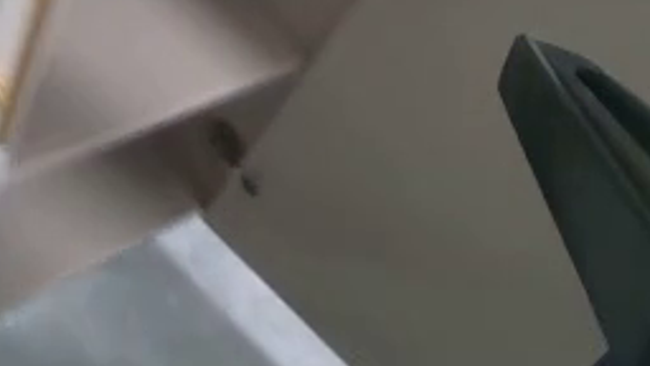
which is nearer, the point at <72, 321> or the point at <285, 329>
point at <72, 321>
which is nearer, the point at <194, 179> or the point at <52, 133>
point at <52, 133>
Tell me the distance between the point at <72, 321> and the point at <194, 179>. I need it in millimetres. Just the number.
248
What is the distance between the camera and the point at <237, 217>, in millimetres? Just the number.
1102
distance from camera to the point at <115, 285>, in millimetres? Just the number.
1081
